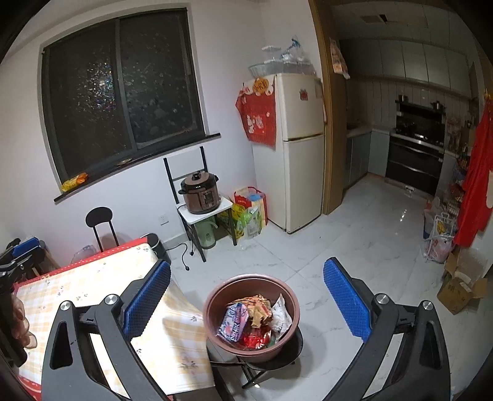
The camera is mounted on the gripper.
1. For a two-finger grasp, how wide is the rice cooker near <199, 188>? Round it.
28 cm.
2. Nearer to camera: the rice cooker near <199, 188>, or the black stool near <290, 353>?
The black stool.
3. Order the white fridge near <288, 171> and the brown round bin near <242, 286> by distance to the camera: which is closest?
The brown round bin.
